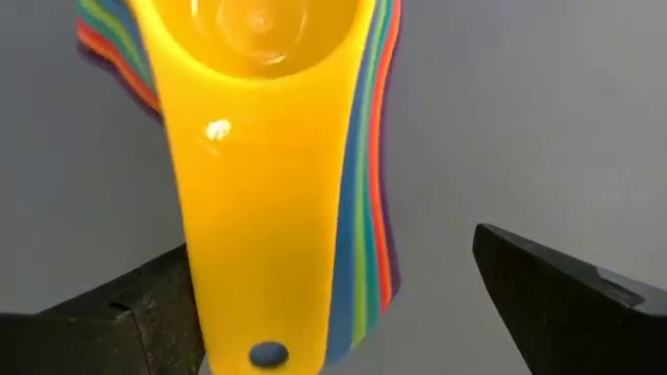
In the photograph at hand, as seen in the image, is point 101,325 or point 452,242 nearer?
point 101,325

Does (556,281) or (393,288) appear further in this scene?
(393,288)

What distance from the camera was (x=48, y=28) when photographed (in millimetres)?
129

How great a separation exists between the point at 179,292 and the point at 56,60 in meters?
0.116

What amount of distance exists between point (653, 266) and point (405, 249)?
0.130 meters

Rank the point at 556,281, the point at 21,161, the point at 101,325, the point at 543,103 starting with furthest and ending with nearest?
the point at 543,103, the point at 21,161, the point at 556,281, the point at 101,325

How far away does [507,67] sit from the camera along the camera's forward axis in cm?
15.9

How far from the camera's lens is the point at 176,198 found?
0.133 m

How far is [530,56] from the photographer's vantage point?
161 mm

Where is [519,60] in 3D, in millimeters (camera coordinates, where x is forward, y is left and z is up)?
(160, -90, 61)

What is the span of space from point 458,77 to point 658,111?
0.110 meters

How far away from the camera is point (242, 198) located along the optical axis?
69 millimetres

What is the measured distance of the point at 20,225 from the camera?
0.125 meters

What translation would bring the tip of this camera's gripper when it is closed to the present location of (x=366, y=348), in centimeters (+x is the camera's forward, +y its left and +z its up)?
(3.4, -0.4, -4.9)

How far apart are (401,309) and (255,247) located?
0.095m

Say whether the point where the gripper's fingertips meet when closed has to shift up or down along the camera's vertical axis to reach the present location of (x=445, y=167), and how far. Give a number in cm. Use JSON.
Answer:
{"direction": "up", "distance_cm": 2.8}

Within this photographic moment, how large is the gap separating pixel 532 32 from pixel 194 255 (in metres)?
0.180

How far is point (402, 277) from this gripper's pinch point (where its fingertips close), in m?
0.047

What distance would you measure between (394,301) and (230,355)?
8.3 centimetres

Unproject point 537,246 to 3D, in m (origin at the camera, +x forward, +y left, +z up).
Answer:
(0.086, -0.053, -0.015)

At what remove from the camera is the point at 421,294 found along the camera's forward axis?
0.148 m

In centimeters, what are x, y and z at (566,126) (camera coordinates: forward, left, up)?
(16.2, -11.4, 3.0)

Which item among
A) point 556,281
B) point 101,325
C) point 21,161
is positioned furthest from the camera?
point 21,161

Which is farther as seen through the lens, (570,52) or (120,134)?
(570,52)

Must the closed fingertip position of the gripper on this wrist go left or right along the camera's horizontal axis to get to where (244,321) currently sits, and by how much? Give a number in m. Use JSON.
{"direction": "left", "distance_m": 0.031}

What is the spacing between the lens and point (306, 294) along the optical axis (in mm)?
79

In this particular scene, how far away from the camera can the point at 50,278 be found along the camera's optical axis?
126 mm
